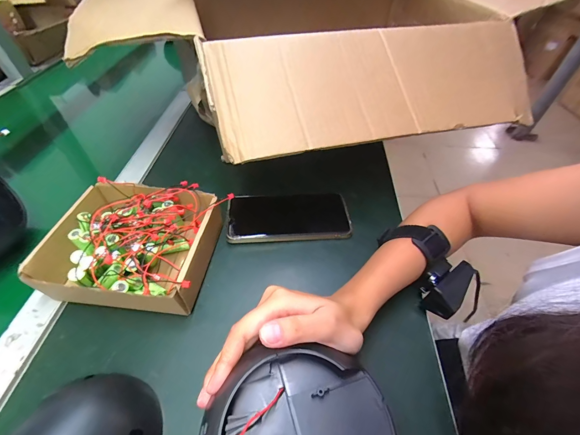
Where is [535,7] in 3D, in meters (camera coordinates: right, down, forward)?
(0.395, -0.338, 0.443)

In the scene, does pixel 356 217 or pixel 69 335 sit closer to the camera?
pixel 69 335

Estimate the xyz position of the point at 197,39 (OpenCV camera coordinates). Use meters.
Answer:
(-0.107, -0.206, 0.321)

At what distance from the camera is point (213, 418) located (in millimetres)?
181

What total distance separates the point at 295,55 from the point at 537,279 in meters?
0.34

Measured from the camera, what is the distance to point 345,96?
33.3 centimetres

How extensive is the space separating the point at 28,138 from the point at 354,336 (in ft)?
3.19

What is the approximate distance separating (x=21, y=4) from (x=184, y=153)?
33.55 inches

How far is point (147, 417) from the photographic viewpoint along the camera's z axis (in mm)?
238

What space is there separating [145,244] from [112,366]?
0.12 metres

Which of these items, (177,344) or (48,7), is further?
(48,7)

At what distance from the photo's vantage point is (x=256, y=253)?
1.163 ft

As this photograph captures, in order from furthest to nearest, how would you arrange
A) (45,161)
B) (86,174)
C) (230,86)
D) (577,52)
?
(577,52), (86,174), (45,161), (230,86)

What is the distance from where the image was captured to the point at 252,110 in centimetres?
31.2

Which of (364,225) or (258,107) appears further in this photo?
(364,225)

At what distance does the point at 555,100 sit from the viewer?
6.096 feet

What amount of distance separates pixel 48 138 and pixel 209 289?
80.9 centimetres

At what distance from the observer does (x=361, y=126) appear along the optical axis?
0.32m

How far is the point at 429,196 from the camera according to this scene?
180.2cm

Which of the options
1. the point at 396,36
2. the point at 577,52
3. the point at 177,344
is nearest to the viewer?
the point at 177,344

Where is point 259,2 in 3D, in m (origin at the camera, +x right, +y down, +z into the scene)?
(-0.089, -0.628, 0.809)

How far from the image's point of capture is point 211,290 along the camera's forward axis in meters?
0.32

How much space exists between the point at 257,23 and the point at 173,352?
94.3 cm
